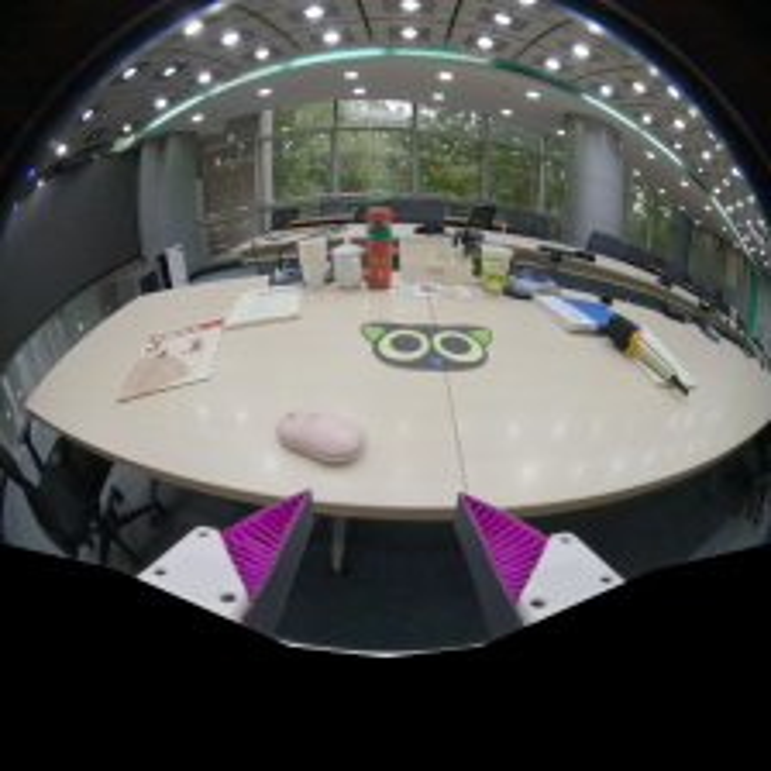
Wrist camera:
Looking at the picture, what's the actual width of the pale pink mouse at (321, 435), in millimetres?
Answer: 49 millimetres
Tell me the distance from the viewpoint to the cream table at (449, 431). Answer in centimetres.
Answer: 35.0 centimetres
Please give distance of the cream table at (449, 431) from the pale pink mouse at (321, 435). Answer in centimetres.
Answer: 14.8 centimetres
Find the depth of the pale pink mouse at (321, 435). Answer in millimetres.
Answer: 308 millimetres
